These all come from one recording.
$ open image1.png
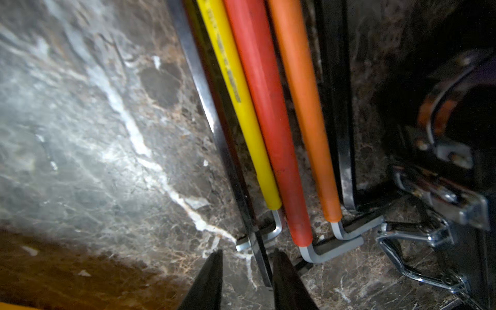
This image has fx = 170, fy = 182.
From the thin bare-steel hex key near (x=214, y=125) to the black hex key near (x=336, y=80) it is 59mm.
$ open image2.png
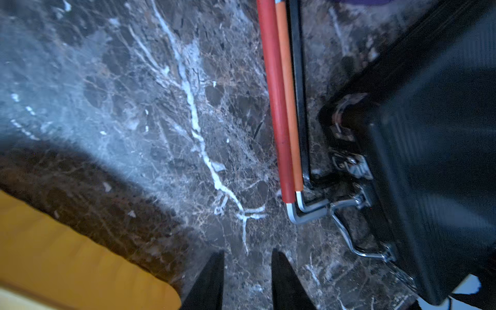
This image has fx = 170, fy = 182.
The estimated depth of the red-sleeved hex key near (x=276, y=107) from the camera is 156mm.
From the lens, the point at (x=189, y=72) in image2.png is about 141mm away.
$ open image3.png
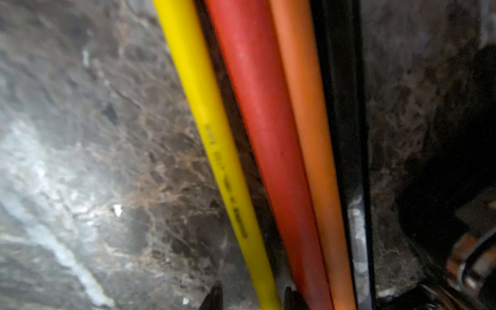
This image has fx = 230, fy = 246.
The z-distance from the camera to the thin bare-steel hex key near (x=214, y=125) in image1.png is 78mm.
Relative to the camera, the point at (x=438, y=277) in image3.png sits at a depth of 87mm.
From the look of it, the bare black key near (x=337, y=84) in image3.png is 64mm from the camera.
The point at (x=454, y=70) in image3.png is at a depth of 81mm.
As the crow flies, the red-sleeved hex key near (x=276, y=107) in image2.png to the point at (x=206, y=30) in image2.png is 81mm.
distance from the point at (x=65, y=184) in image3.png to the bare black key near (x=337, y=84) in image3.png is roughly 81mm
